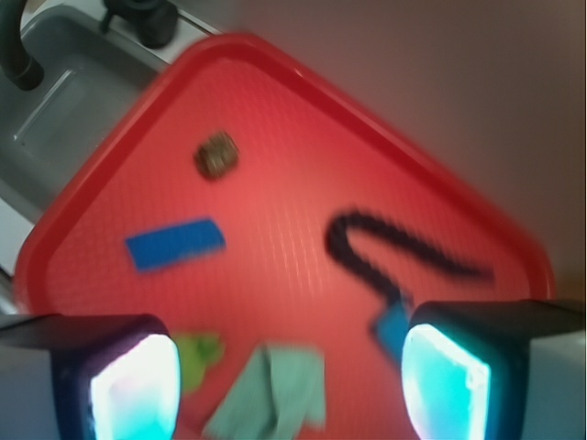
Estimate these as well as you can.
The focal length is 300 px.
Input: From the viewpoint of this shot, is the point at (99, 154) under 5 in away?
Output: no
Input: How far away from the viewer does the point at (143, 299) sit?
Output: Close to 23.0 cm.
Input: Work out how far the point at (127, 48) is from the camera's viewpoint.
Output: 26.6 cm from the camera.
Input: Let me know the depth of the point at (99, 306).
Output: I'd say 22.6 cm.
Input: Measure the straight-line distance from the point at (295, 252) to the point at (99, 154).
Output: 17.4 cm
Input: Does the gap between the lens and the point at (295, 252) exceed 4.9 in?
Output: yes
